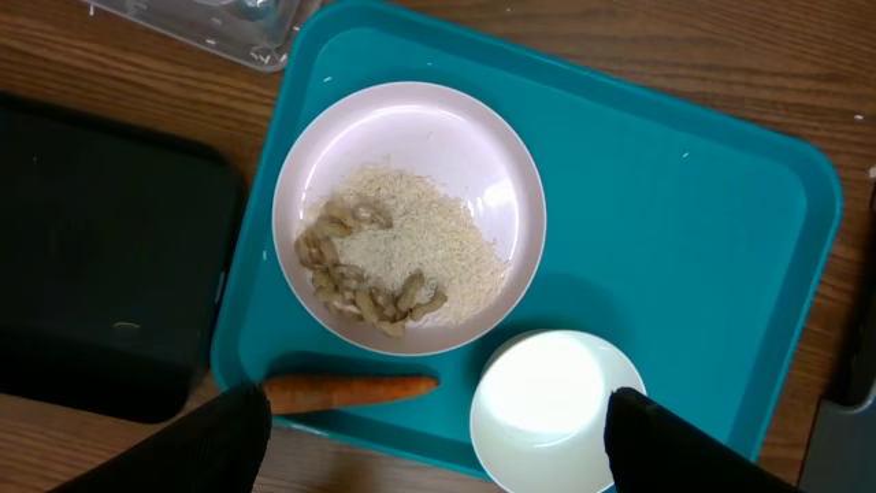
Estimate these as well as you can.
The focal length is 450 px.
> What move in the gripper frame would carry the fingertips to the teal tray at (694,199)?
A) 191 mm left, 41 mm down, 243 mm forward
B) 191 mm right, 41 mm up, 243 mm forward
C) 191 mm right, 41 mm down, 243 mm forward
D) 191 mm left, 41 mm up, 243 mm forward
C)
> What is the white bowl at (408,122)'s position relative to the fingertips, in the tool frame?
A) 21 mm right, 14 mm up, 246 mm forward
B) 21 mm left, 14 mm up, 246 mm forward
B)
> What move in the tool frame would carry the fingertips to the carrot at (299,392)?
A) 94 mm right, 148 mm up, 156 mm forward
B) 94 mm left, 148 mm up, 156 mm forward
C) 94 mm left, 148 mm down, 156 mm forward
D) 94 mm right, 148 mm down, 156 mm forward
C)
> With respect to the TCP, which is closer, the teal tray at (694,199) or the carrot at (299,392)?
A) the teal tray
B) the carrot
B)
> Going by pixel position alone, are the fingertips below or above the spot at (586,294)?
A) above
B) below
B)
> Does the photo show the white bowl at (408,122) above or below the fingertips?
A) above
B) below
A)
